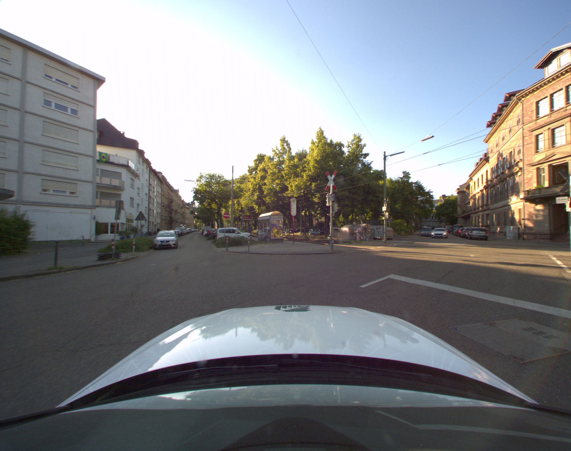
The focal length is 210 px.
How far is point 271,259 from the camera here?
9.91m

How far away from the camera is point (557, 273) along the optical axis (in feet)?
21.0

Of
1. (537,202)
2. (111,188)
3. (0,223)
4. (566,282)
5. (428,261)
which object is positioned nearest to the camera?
(566,282)

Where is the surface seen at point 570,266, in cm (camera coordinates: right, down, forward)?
(967, 144, 737)

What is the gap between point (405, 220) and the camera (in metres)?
52.8

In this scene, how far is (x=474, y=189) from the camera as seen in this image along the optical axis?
4816cm

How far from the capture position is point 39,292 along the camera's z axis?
200 inches

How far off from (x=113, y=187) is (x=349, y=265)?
108 feet

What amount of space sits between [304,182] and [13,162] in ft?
93.4

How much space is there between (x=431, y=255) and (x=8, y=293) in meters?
15.0

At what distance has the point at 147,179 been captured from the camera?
4490 cm

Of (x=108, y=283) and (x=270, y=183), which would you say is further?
(x=270, y=183)

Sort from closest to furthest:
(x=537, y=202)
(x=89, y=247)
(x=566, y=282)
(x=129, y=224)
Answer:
(x=566, y=282), (x=89, y=247), (x=537, y=202), (x=129, y=224)

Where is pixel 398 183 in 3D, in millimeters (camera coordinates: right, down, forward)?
(23445, -8554, 45990)

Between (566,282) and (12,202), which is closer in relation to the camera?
(566,282)

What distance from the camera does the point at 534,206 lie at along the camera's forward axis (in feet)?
77.1

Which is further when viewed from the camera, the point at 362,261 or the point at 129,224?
the point at 129,224

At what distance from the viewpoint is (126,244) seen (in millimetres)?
15174

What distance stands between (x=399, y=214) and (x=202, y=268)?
147ft

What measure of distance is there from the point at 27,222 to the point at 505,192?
165 feet

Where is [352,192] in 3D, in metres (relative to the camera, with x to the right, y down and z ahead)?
(8.15, -4.01, 27.51)

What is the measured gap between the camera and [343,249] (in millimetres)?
13819

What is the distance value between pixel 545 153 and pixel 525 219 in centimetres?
706
